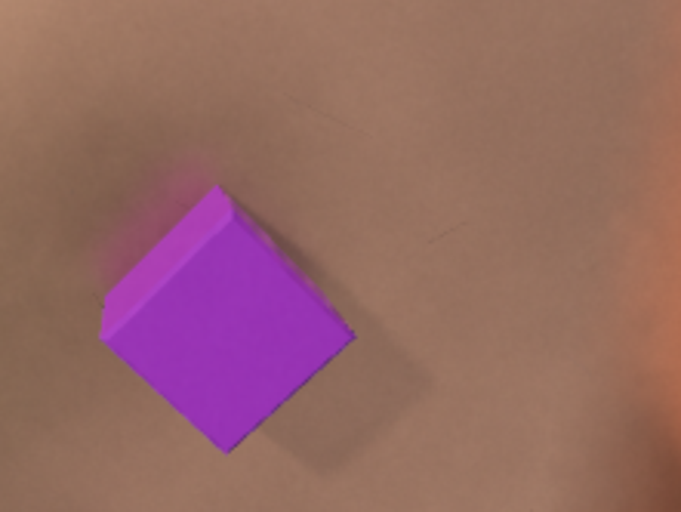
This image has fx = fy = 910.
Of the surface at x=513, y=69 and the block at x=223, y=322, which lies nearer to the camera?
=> The block at x=223, y=322.
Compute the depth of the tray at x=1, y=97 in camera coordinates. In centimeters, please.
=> Roughly 13.5 cm.
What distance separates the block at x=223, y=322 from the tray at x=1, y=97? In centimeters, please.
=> Roughly 5.0 cm.
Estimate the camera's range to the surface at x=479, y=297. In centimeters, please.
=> Roughly 15.9 cm.
